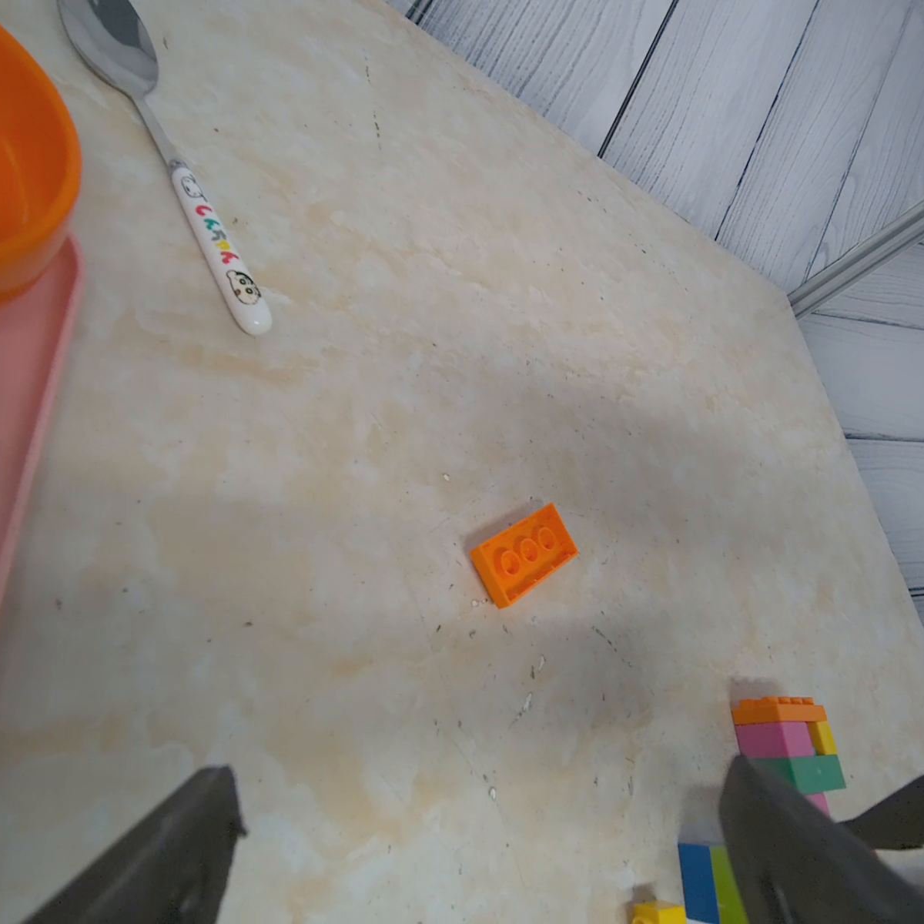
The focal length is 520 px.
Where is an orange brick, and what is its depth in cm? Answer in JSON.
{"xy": [530, 550], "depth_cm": 27.8}
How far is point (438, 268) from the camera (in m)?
0.335
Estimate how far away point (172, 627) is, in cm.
18.0
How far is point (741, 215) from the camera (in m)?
0.682
